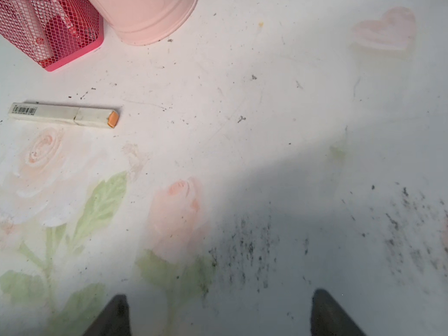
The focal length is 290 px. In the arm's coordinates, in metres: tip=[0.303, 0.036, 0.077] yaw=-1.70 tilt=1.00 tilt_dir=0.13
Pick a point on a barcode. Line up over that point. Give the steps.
Barcode: at (25, 111)
Where the gripper would land: (263, 303)
Gap right in the image ≈ -0.219 m
Gap up in the image ≈ 0.151 m
Image right, in the arm's axes = (cos(yaw), sin(yaw)) = (cos(-1.70), sin(-1.70)) = (-0.129, -0.992)
Image up, in the arm's axes = (-sin(yaw), cos(yaw)) = (0.992, -0.129)
Move = gap right × image right + gap up × image up = -0.219 × (-0.129, -0.992) + 0.151 × (0.992, -0.129) = (0.178, 0.198) m
Goal = tip + move = (0.303, 0.036) + (0.178, 0.198) = (0.481, 0.234) m
Distance to move = √(0.178² + 0.198²) = 0.266 m
Lined up to begin with (within 0.02 m)? 0.266 ≥ 0.02, so no
